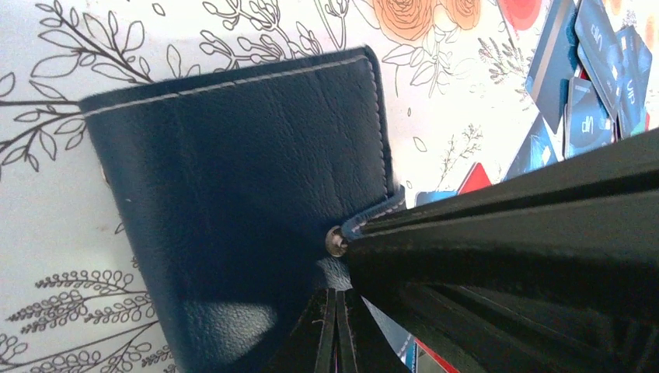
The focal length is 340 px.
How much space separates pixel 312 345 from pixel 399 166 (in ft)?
0.287

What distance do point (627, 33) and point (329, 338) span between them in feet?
1.218

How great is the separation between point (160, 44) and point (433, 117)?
10.7cm

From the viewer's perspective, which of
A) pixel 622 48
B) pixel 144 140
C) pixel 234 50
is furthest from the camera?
pixel 622 48

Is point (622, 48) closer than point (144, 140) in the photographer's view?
No

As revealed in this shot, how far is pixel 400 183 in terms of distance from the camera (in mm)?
137

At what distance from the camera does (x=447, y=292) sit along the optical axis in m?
0.082

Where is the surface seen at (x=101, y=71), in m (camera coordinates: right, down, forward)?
(-0.053, -0.026, 0.076)

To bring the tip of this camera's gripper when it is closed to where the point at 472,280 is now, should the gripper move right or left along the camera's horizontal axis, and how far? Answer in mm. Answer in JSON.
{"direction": "right", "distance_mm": 24}

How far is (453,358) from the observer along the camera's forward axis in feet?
0.248

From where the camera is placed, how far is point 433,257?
6.6cm

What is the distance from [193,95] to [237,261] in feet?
0.131

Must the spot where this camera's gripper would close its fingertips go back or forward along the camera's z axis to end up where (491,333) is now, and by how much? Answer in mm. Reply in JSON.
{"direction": "back", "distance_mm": 21}

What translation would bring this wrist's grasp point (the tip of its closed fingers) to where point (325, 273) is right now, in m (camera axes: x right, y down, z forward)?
(-0.003, -0.009, 0.001)

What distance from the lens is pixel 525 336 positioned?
7.5 centimetres

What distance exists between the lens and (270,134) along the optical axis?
0.084 meters

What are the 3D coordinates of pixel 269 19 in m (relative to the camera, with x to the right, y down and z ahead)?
(-0.018, -0.049, 0.099)

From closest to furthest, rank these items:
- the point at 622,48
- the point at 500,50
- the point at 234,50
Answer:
the point at 234,50 → the point at 500,50 → the point at 622,48

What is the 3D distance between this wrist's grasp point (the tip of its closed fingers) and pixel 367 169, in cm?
4.1

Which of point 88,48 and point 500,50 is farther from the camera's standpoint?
point 500,50

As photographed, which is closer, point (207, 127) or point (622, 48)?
point (207, 127)

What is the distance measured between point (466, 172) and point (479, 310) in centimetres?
9.8

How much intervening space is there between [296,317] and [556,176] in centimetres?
7.2

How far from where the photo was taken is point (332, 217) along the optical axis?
9.6cm

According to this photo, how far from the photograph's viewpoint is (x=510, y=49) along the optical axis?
0.180 m

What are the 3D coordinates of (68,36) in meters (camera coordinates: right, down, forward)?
(-0.057, -0.032, 0.073)

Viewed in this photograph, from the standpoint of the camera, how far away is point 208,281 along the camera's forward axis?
79mm
